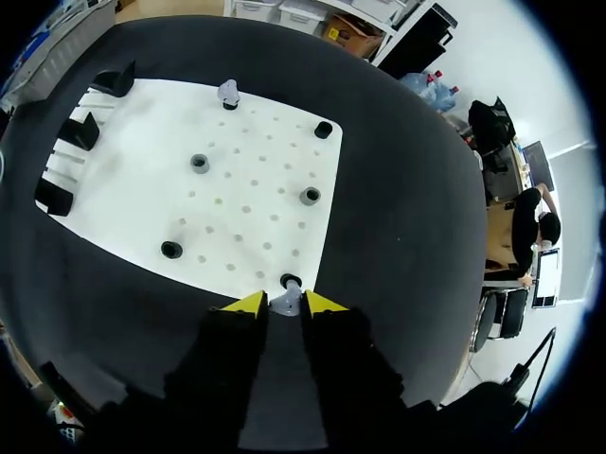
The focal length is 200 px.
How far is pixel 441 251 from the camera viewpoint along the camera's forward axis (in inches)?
7.41

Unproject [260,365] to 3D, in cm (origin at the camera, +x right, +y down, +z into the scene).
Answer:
(-2.3, 11.1, 12.2)

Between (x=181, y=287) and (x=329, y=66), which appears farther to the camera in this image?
(x=329, y=66)

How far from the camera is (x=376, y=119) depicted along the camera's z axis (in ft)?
0.616

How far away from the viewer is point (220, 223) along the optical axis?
0.413 feet

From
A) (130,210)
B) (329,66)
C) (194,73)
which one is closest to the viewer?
(130,210)

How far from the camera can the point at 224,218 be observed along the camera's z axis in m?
0.127

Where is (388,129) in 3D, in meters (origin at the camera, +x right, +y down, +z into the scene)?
(0.110, -0.103, 0.190)

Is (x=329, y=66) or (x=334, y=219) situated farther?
(x=329, y=66)

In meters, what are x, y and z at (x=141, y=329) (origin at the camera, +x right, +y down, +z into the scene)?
(-0.113, 0.083, 0.102)

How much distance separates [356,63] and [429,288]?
300mm

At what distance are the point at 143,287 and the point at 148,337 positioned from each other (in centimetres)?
4.1

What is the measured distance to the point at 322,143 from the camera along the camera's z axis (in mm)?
155

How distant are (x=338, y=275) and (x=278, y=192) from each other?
0.078 m

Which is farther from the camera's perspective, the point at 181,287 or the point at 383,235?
the point at 383,235

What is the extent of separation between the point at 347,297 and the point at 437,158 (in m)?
0.225

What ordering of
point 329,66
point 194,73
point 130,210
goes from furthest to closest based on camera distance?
1. point 329,66
2. point 194,73
3. point 130,210

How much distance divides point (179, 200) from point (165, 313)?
0.082 m

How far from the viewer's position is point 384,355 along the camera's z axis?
0.150 m

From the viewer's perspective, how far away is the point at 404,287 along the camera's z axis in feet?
0.542

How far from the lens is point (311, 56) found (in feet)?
0.601

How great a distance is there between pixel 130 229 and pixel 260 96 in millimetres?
154

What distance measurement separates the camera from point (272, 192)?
0.139 m
